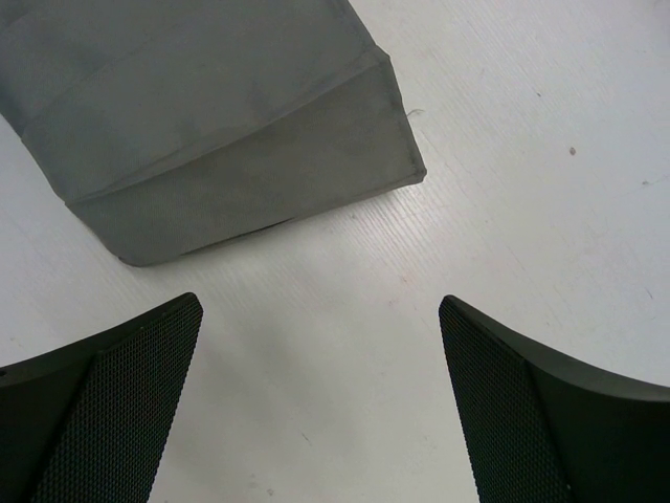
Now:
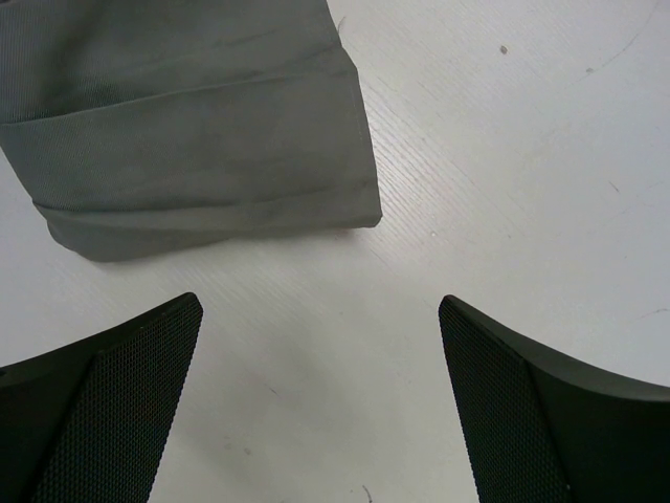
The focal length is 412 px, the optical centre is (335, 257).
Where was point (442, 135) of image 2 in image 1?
[504, 222]
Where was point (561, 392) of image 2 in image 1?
on the gripper
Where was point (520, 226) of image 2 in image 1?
[560, 318]
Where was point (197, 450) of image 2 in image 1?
[221, 484]
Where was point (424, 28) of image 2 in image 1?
[505, 119]
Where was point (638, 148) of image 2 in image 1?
out of view
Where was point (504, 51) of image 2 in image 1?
[573, 153]
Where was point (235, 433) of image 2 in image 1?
[261, 473]
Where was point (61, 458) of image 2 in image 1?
on the gripper
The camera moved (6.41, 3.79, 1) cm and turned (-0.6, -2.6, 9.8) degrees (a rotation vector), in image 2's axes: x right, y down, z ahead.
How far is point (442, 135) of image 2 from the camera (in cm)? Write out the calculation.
Same point in image 1: (504, 222)
Lens distortion: small
Corrected for the turn = (504, 222) rotated by (0.6, 2.6, -9.8) degrees = (517, 186)
Disparity in x = 517 - 442 = 75 px
Pixels from centre = 517 - 335 = 182 px
Depth = (focal length × move right - pixels from centre × move ahead) / disparity = (412 × 6.41 - 182 × 1) / 75 = (2640.92 - 182) / 75 = 2458.92 / 75 = 32.8 cm
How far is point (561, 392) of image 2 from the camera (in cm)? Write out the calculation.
Same point in image 1: it moves with the camera, so can't triangulate
Depth by eye ≈ 7.1 cm
